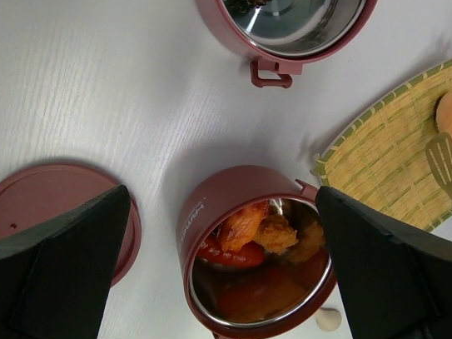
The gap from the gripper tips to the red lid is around 8.9 inches.
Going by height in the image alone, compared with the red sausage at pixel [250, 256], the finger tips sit higher.
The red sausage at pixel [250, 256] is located 8.6 inches from the end effector's fingertips.
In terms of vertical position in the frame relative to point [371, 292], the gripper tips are further up.
